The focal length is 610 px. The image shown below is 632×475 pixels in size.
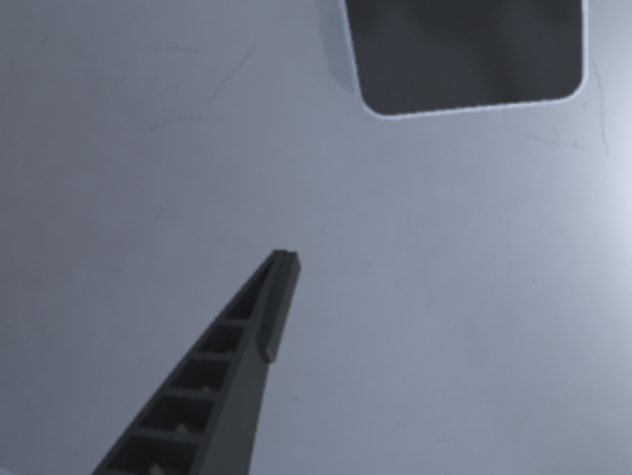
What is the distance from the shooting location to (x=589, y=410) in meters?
0.280

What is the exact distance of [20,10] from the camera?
20.3cm

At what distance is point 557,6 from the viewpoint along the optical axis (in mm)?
160

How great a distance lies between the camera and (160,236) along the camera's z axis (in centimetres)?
25.3

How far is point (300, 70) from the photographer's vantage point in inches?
7.79

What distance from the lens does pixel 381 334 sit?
26.5cm
